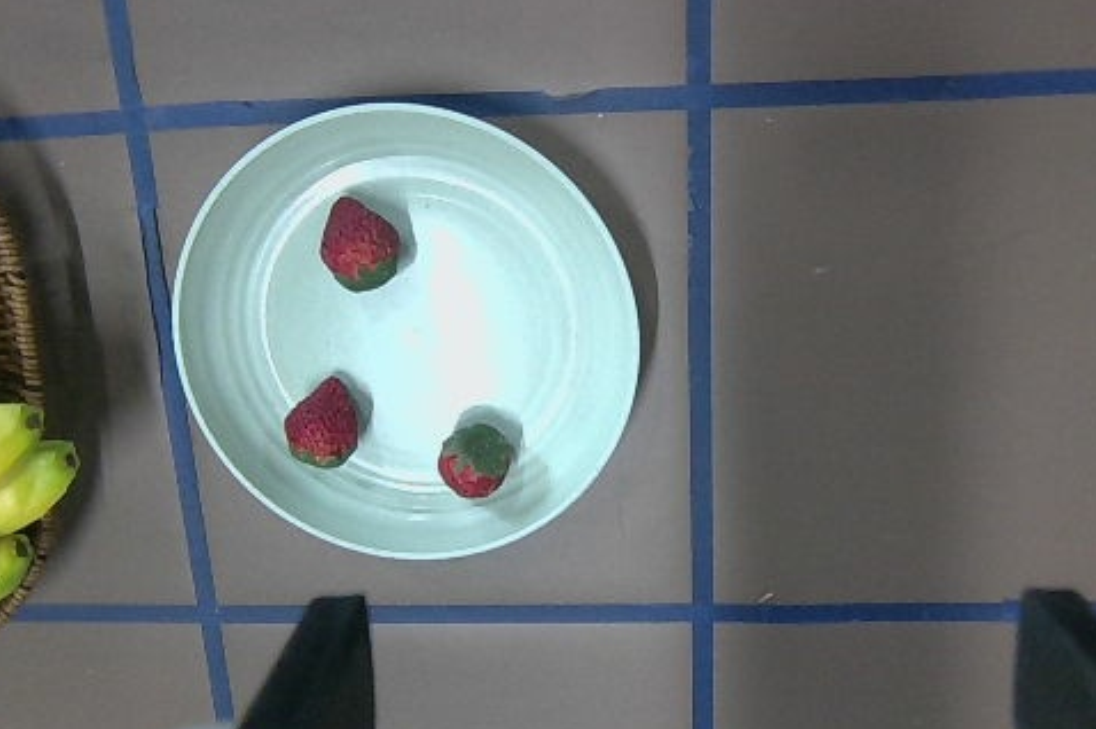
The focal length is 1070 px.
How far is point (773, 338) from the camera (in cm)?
46.2
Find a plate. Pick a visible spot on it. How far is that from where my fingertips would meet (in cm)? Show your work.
Where the fingertips would meet: at (691, 612), depth: about 15.9 cm
Plate: at (514, 299), depth: about 46.0 cm
Forward = object depth - fingertip depth = 46.0 - 15.9 = 30.1 cm
Right of the fingertips: about -5.4 cm
Down from the fingertips: about -6.1 cm
Straight-line distance = sqrt(forward^2 + right^2 + down^2) = sqrt(30.1^2 + (-5.4)^2 + (-6.1)^2) = 31.2 cm
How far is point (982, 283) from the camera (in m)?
0.449
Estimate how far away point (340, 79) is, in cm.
44.3
